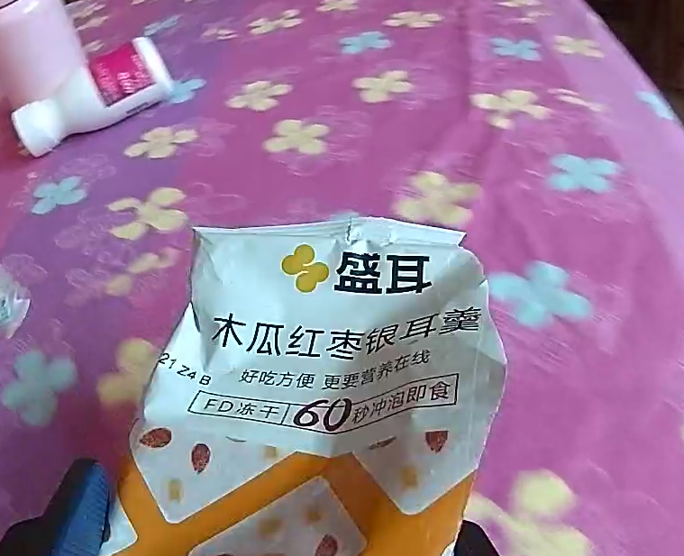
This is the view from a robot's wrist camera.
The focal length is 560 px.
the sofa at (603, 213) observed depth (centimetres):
Not in the image
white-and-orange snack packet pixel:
(311, 466)
